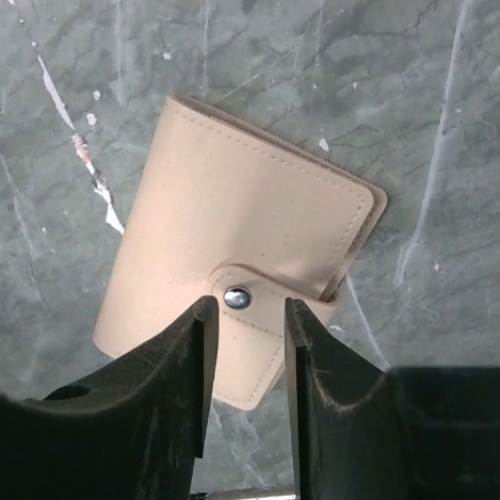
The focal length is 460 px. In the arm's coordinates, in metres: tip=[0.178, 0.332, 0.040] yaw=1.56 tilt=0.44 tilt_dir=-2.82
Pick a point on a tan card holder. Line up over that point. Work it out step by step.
Tan card holder: at (252, 219)
Going straight down, the gripper lands at: (260, 282)
Offset right in the picture ≈ -0.003 m
Offset up in the picture ≈ 0.024 m
Picture right, in the arm's axes = (cos(yaw), sin(yaw)) = (cos(1.56), sin(1.56)) = (0.011, 1.000)
Picture up, in the arm's axes = (-sin(yaw), cos(yaw)) = (-1.000, 0.011)
Move = offset right * picture right + offset up * picture up = -0.003 * (0.011, 1.000) + 0.024 * (-1.000, 0.011) = (-0.024, -0.003) m
Target = tip + move = (0.178, 0.332) + (-0.024, -0.003) = (0.154, 0.329) m
Length of the move = sqrt((-0.024)^2 + (-0.003)^2) = 0.024 m
Lined up before moving (within 0.02 m)? 0.024 >= 0.02, so no
